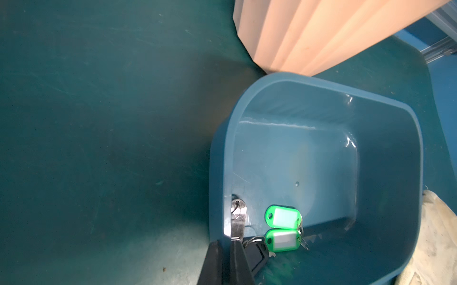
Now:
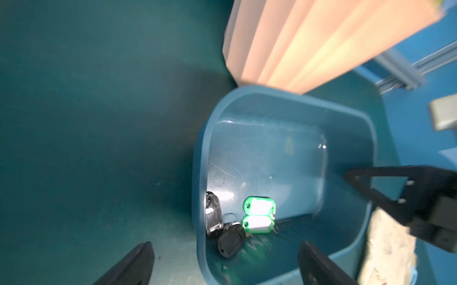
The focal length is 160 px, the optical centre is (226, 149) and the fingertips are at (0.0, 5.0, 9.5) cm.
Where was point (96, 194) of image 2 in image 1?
[86, 197]
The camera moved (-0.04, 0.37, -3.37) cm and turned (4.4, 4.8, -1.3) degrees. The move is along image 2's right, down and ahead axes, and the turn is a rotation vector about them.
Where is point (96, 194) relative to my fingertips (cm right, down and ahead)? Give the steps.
Same point in image 1: (86, 197)
Lens distortion: small
With the camera's turn undone = (86, 197) rotated by (-4.4, -4.8, 1.3) degrees = (55, 212)
Shift in x = 55 − 96 = -41 px
Pixels from centre = 55 − 226 = -171 px
Depth = (focal length × move right − pixels from centre × move ahead) / shift = (160 × (-0.04) − (-171) × (-3.37)) / (-41) = (-6.4 − 576.27) / (-41) = -582.67 / (-41) = 14.2 cm
Right of the camera ≈ -11.6 cm
Down from the camera ≈ 3.7 cm
Offset = (right, down, depth) − fingertips = (-11.6, 3.7, 14.2) − (0.0, 5.0, 9.5) = (-11.6, -1.3, 4.7) cm
Between the fingers? no
